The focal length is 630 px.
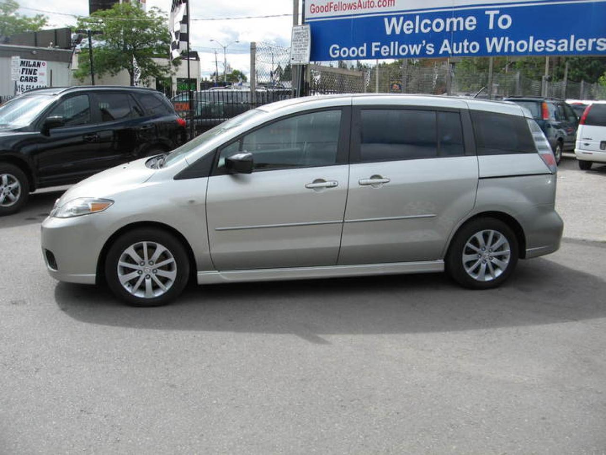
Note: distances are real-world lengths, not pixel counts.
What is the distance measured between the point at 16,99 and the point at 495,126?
7948mm

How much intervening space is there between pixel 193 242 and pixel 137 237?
0.47 m

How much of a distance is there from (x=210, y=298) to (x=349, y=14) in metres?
8.19

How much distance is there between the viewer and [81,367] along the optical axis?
4.19 meters

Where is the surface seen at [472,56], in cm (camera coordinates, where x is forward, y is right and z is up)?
(1109, 300, 302)

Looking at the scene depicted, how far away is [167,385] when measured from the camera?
3.97 meters

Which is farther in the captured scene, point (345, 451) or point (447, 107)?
point (447, 107)

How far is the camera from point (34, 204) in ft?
33.6

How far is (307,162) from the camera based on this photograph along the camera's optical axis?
557 cm

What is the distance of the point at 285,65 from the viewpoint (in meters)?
13.5

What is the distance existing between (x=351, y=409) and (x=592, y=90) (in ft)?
134

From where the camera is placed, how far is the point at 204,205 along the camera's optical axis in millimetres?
5320

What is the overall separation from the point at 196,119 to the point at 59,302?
11378mm

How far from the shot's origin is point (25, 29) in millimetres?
53844

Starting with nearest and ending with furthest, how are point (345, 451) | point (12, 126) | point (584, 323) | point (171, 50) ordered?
point (345, 451) → point (584, 323) → point (12, 126) → point (171, 50)

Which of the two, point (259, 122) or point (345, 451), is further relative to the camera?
point (259, 122)

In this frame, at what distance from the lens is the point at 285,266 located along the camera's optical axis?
18.3 feet

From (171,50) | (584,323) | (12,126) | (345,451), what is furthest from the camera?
(171,50)

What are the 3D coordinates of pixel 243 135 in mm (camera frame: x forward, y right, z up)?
(5516, -524, 808)

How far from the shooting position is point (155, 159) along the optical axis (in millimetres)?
6227

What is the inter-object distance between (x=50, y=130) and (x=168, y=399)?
7.04 metres

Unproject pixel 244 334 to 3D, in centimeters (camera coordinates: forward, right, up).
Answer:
(485, -45, -83)

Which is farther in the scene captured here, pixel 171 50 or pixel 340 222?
pixel 171 50
